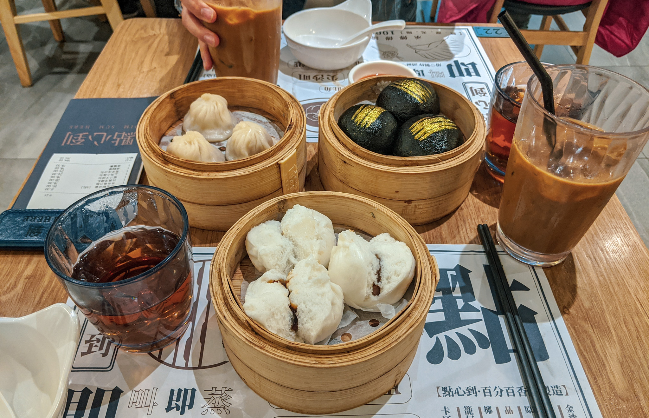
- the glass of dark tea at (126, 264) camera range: 37 centimeters
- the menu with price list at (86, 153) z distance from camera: 53 centimeters
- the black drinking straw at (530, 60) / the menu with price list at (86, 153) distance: 43 centimeters
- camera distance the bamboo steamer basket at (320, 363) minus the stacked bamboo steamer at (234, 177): -10 centimeters
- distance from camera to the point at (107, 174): 51 centimeters
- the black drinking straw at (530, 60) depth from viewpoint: 37 centimeters
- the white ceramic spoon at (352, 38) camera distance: 65 centimeters
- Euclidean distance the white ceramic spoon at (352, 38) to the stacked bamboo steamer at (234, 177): 32 centimeters
